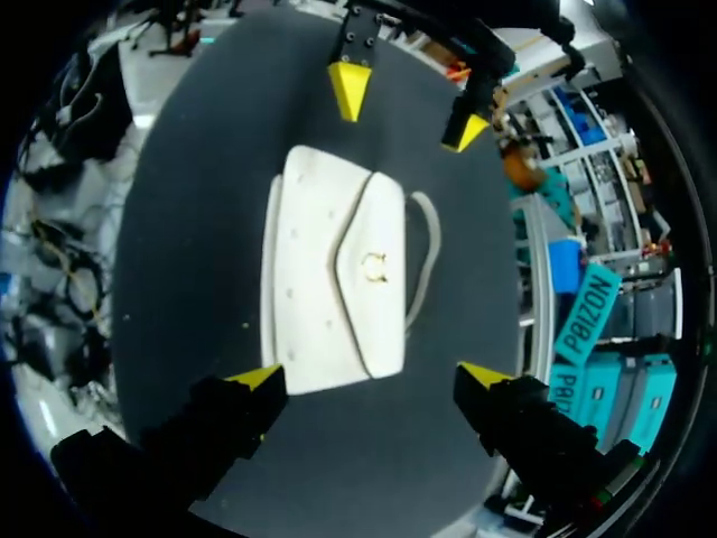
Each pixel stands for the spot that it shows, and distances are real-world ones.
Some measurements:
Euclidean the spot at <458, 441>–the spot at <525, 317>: 1078 millimetres
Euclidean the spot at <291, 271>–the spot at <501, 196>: 524 millimetres
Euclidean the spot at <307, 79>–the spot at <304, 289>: 304 millimetres
